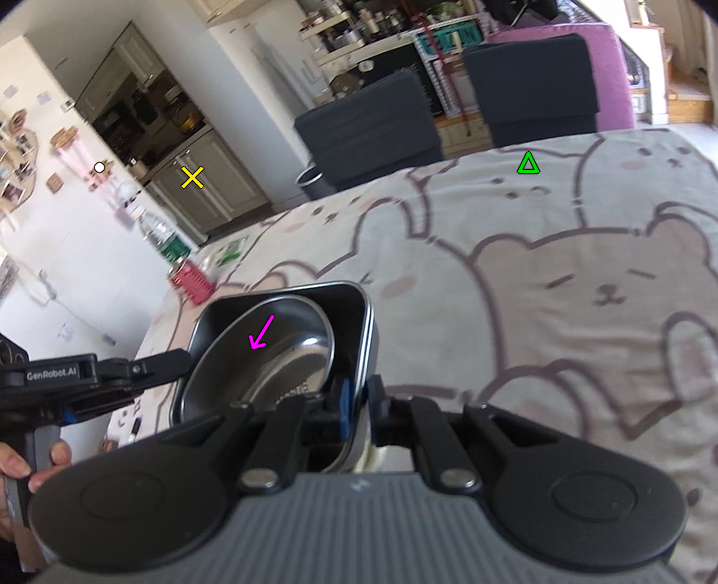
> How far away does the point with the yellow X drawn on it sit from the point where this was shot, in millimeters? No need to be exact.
About 2354 millimeters from the camera.
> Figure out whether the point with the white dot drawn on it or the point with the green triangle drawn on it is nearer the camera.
Should be the point with the green triangle drawn on it.
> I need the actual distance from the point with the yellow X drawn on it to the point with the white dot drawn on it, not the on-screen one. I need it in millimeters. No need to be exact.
I'd say 1581 millimeters.
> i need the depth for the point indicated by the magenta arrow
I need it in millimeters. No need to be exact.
About 187 millimeters.
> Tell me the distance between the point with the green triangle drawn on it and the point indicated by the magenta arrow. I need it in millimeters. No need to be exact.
It's about 474 millimeters.
